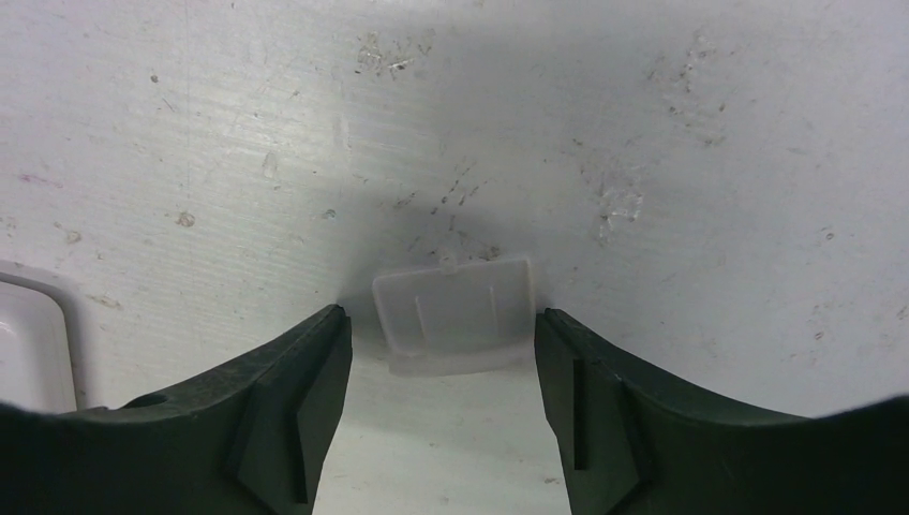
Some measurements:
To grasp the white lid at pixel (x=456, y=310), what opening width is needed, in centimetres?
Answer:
About 4.9 centimetres
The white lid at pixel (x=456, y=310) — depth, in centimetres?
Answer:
About 14.9 centimetres
